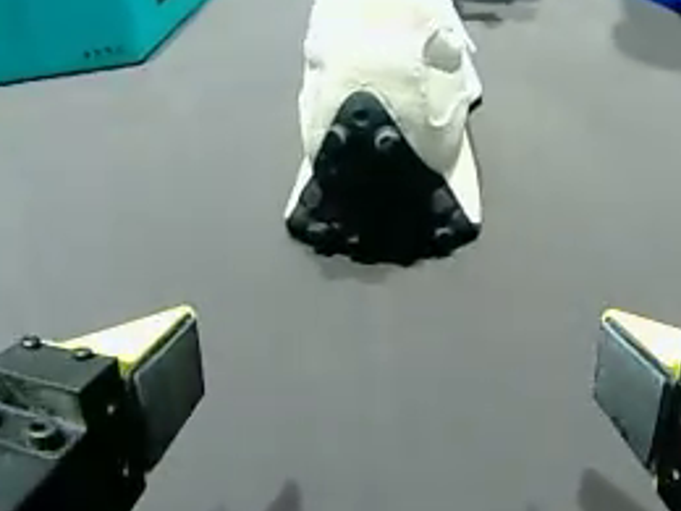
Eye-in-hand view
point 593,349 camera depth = 18.7 cm.
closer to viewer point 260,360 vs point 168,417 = Point 168,417.
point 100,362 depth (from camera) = 7.6 cm.
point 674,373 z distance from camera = 7.1 cm.
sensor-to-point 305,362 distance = 20.5 cm.
